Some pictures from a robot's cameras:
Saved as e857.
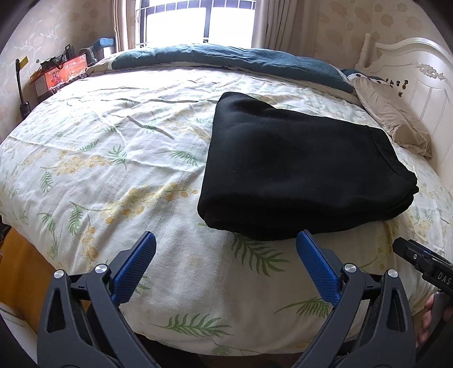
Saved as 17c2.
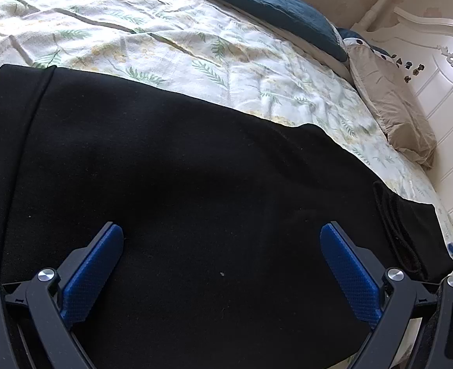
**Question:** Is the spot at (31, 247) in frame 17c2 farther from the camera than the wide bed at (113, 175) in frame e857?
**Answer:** nope

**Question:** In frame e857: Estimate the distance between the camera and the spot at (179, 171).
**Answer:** 19.1 cm

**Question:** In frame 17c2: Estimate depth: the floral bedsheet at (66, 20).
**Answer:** 17.6 cm

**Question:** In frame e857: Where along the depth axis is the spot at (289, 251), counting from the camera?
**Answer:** 14.4 cm

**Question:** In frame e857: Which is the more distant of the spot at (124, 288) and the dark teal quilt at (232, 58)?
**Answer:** the dark teal quilt at (232, 58)

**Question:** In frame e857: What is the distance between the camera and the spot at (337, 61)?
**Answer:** 105.0 cm

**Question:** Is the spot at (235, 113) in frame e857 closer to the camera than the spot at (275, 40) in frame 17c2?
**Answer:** yep

